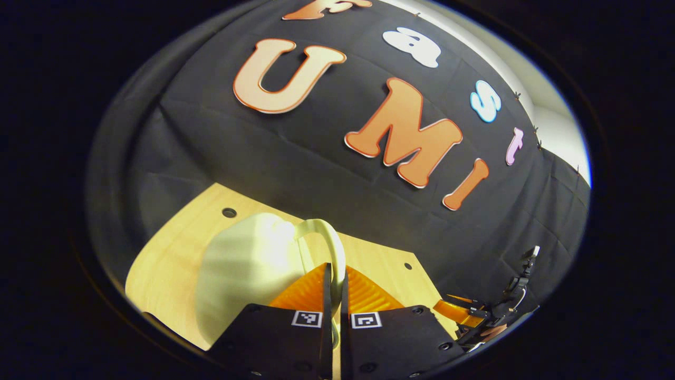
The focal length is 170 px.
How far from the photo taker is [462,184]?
632 mm

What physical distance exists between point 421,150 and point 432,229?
53.1 cm

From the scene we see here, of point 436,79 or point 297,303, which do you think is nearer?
point 297,303

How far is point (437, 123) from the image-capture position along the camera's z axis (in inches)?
18.62

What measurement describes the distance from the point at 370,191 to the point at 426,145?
0.948 ft

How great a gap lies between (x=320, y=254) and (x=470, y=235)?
99.8cm

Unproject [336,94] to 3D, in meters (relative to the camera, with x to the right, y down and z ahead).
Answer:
(-0.004, -0.328, 0.415)

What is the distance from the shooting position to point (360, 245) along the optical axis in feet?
2.532

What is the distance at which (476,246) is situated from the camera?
0.750m

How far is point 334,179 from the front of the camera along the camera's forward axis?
59.5 cm

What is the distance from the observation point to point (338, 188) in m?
0.619

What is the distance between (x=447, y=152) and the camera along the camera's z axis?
21.33 inches

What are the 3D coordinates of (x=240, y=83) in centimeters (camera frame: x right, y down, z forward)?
(-30.2, -39.0, 35.2)

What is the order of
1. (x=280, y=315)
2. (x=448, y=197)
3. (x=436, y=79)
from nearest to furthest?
(x=280, y=315) → (x=436, y=79) → (x=448, y=197)

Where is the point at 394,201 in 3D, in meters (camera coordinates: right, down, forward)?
(0.236, 0.041, 0.676)

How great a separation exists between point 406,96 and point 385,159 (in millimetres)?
256

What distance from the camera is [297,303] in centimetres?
8.0

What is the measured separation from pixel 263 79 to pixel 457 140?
72.2cm

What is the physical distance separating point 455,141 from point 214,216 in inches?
37.65

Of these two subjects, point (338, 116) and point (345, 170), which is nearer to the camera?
point (338, 116)

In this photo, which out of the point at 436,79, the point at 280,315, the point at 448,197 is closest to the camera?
the point at 280,315

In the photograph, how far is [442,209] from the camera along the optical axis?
0.722 metres

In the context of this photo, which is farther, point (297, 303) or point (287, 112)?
point (287, 112)
